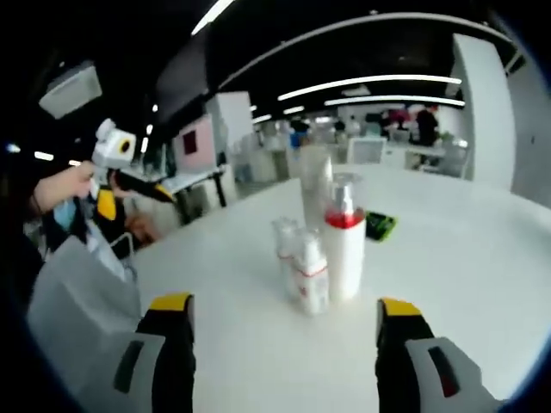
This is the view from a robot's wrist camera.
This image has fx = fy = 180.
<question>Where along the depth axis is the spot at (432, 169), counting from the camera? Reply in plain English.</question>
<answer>The spot at (432, 169) sits about 156.3 centimeters away.</answer>
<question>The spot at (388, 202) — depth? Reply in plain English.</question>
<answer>49.7 centimeters, roughly.</answer>
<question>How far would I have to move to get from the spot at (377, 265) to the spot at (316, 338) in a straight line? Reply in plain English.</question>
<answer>They're about 16.5 centimeters apart.</answer>
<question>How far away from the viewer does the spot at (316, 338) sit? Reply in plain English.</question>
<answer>About 18.3 centimeters from the camera.</answer>
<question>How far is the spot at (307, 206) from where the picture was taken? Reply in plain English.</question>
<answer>Estimated at 23.7 centimeters.</answer>
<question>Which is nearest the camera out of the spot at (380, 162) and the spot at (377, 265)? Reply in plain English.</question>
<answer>The nearer one is the spot at (377, 265).</answer>
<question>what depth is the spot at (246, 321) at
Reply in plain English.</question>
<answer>It's 21.9 centimeters away.</answer>
